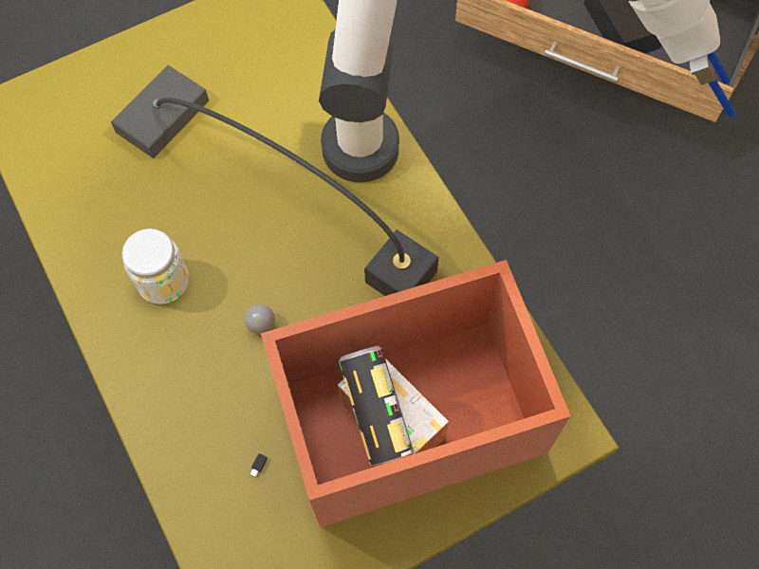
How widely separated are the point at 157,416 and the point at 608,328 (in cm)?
116.8

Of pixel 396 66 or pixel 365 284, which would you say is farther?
pixel 396 66

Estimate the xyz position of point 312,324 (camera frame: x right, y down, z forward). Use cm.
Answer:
(-7.7, 4.6, 112.6)

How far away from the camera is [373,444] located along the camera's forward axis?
1117 millimetres

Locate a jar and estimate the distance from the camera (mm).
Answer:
[155, 266], 1238 mm

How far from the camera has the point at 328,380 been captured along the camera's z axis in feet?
4.179

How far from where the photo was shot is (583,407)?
4.130 feet

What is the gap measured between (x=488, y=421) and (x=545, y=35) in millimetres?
1060

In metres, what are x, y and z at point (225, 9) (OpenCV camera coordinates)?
(-0.239, -0.426, 1.518)

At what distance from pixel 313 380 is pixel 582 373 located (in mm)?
963

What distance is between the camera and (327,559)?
1186 millimetres

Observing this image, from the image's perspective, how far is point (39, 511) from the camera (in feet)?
6.496

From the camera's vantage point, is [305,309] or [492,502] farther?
[305,309]

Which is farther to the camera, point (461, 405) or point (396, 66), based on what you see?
point (396, 66)

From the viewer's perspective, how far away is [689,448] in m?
2.017

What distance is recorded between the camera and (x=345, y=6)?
1093mm

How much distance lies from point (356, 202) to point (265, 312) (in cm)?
18.9

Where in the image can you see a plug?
[258,464]

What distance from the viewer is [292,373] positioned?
1237 mm
